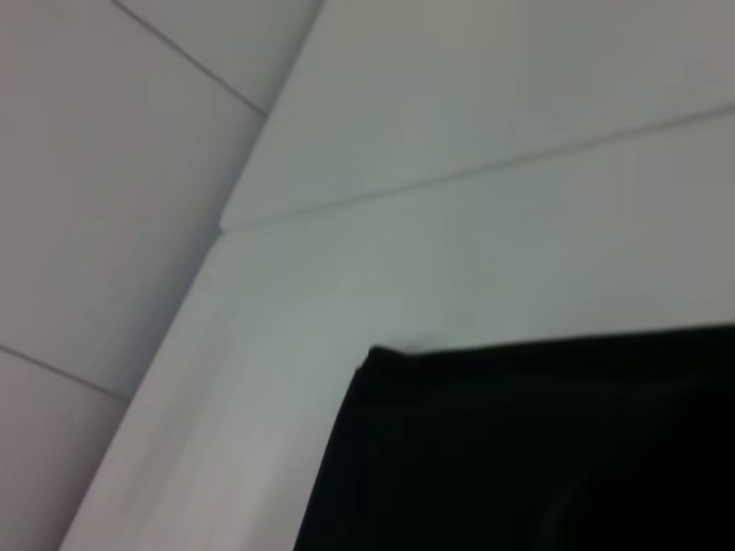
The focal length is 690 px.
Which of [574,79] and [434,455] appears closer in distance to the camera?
[434,455]

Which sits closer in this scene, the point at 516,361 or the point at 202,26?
the point at 516,361

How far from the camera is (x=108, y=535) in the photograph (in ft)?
2.050

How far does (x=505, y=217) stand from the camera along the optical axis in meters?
0.441

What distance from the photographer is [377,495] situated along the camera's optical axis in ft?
1.288

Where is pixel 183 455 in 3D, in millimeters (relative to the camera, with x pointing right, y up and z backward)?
(-163, -152, -597)

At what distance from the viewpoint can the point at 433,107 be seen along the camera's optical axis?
0.583m

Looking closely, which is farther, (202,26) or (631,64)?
(202,26)

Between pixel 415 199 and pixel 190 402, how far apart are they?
28.7 centimetres

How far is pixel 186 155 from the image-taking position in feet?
2.762

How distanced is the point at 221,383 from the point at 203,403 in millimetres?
25

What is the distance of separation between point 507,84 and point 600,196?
16.4cm

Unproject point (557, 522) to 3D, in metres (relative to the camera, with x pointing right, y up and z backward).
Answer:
(0.080, -0.107, -0.306)

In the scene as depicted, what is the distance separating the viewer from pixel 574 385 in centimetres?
33.5

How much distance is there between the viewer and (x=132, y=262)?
0.806 metres

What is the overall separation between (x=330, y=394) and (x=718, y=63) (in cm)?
31.0

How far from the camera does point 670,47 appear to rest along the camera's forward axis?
1.349ft

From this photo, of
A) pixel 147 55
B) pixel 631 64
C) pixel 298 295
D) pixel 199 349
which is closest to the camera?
pixel 631 64

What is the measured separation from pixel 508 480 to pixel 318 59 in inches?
25.45

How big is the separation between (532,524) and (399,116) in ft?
1.316

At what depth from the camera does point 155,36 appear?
0.816 m

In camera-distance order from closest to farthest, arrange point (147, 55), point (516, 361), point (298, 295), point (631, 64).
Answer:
point (516, 361) → point (631, 64) → point (298, 295) → point (147, 55)

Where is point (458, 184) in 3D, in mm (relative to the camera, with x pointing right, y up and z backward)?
(60, 67, -499)
